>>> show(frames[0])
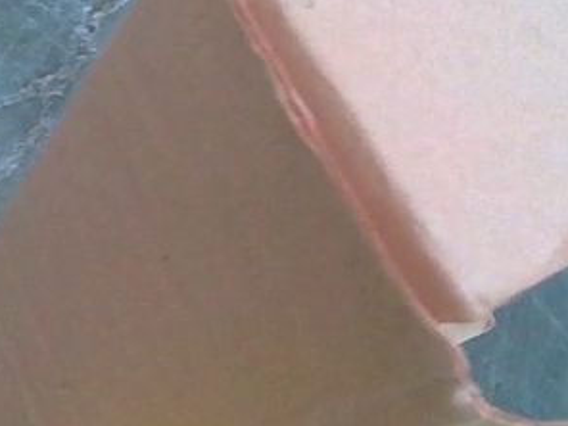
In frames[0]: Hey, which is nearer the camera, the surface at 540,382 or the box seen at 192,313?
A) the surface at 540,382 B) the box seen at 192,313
B
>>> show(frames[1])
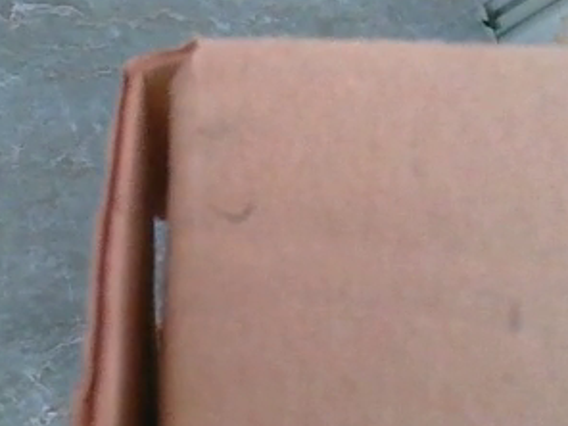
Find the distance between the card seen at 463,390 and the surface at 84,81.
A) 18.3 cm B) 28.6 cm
B
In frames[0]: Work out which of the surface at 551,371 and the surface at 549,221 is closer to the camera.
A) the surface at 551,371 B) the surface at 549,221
B
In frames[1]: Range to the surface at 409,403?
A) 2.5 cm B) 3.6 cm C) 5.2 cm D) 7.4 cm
C
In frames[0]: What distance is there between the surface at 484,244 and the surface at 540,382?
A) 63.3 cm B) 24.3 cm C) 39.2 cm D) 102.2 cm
B
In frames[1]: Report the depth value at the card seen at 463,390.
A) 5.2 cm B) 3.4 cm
A
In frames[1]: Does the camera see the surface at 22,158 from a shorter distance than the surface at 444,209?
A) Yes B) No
B
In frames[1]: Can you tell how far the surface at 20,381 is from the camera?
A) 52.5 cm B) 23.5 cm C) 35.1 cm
B
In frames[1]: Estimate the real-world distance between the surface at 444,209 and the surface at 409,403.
1.4 cm.
